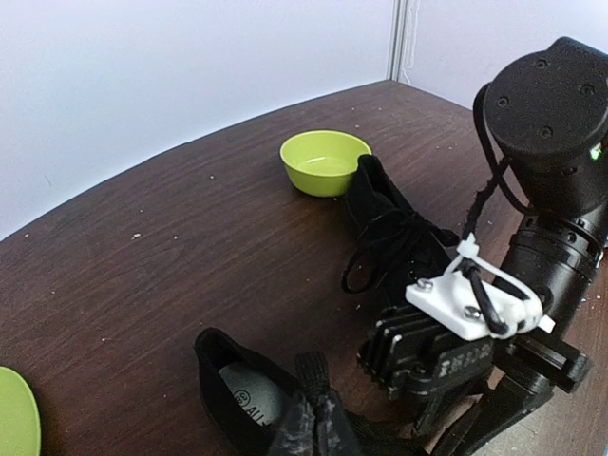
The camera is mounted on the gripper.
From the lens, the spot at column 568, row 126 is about 9.0 centimeters away.
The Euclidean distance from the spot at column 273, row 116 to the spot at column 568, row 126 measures 56.3 centimeters.
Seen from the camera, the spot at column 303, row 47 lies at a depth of 59.7 centimeters.
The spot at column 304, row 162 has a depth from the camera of 42.4 centimeters.
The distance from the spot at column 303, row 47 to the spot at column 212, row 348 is 62.2 centimeters.
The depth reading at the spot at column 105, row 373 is 22.7 centimeters.
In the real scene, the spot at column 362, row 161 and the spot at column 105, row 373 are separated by 33.8 centimeters, point to point.
